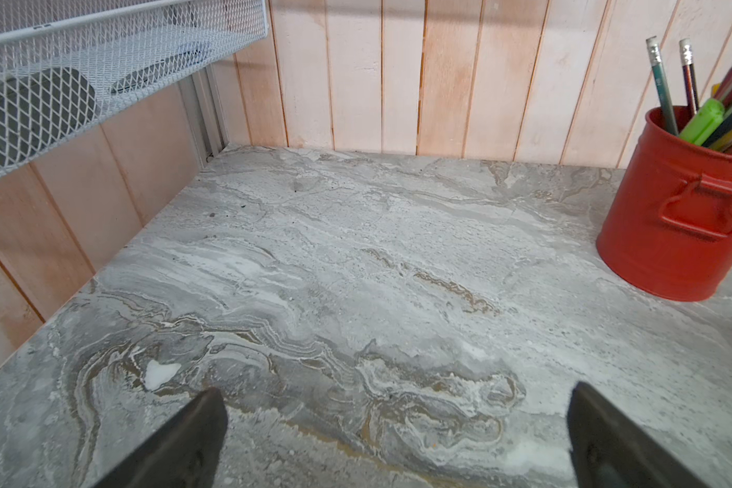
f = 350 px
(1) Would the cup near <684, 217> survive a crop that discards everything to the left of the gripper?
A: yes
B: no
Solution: A
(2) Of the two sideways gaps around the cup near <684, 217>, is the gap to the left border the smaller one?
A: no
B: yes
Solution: A
